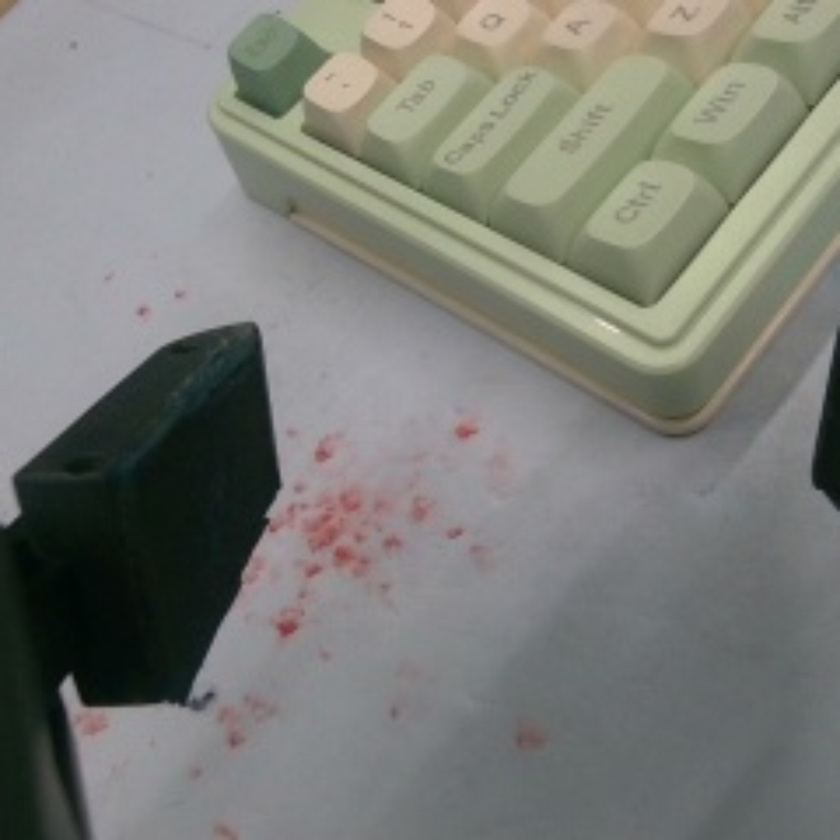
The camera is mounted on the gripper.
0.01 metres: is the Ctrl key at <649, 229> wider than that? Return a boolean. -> true
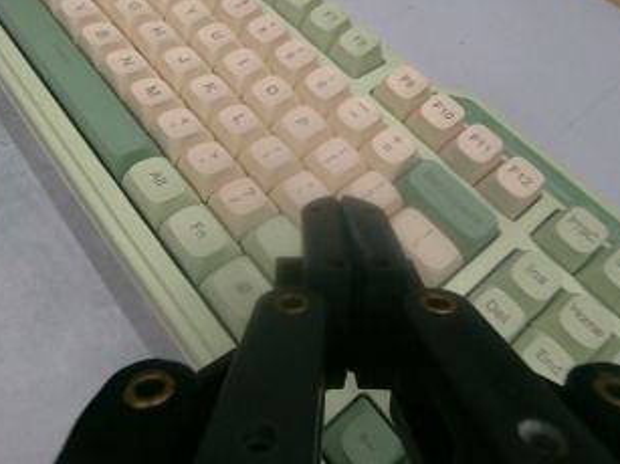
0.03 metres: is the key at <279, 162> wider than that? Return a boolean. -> false
